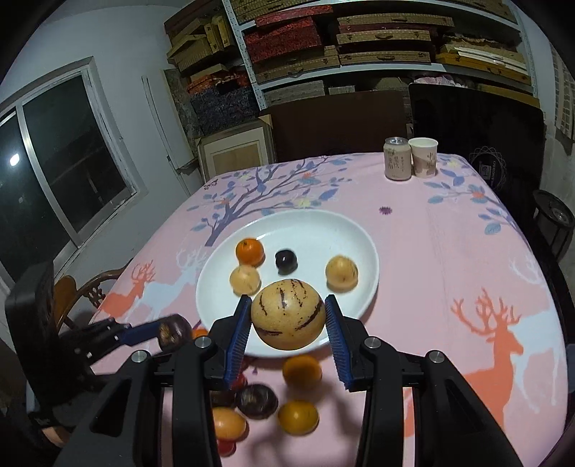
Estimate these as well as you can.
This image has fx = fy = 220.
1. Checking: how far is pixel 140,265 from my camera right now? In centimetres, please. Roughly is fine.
approximately 44 centimetres
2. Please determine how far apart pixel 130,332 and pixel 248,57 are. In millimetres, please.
approximately 1528 millimetres
